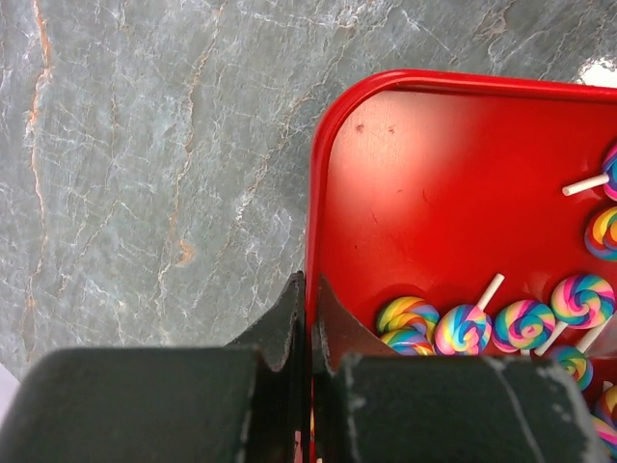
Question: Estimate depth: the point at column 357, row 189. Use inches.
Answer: 6 inches

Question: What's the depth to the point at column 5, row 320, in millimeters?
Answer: 347 millimeters

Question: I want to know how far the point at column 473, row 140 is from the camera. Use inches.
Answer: 6 inches

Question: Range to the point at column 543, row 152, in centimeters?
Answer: 14 centimeters

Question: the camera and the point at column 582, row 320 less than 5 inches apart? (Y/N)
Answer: N

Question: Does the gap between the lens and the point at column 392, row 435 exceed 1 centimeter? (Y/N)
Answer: Y

